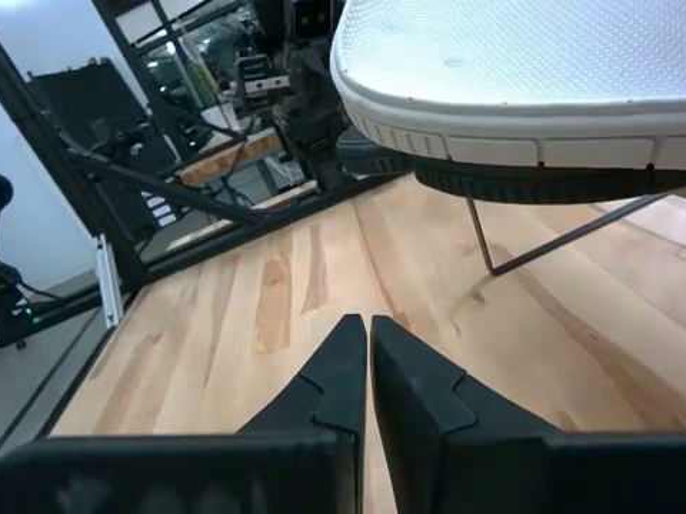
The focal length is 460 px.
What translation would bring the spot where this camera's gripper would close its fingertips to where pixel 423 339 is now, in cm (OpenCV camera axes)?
(5.7, 4.8, 26.7)

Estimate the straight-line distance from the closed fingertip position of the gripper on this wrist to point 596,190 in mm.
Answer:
105

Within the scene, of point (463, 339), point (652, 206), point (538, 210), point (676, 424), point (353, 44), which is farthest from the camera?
point (538, 210)

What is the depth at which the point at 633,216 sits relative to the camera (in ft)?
1.328

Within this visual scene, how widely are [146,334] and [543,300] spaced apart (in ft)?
1.575

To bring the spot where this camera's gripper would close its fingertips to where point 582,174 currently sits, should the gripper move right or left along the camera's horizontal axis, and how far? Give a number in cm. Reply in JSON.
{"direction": "right", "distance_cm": 7.6}

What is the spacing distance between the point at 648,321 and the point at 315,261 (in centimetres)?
36.7

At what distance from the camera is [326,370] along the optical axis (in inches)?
3.01

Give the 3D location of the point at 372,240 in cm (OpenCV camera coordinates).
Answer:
(3.5, -2.0, 57.3)

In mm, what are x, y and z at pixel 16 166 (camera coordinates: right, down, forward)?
(-2682, -745, 3714)

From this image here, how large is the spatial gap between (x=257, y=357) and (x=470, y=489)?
41.6 centimetres

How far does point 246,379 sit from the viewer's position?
426 millimetres

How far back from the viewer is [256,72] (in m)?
0.477

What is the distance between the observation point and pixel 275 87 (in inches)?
19.14

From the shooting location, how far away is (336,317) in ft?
1.491

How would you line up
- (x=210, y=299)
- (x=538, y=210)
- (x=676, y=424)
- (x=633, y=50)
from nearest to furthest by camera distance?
(x=633, y=50), (x=676, y=424), (x=538, y=210), (x=210, y=299)

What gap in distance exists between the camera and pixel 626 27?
153 millimetres

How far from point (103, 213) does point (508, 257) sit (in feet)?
1.987

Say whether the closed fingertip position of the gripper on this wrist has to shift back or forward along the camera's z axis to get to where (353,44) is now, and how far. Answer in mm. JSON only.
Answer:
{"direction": "forward", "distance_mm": 103}

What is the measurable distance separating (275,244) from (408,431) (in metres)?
0.635

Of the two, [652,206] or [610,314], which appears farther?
[652,206]

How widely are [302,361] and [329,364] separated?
34.5cm

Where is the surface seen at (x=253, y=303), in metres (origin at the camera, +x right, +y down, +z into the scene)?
(-0.107, 0.055, 0.552)

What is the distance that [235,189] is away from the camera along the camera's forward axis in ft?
5.876

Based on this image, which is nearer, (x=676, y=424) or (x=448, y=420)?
(x=448, y=420)

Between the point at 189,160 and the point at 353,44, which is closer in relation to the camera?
the point at 353,44

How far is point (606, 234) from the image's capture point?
0.398m
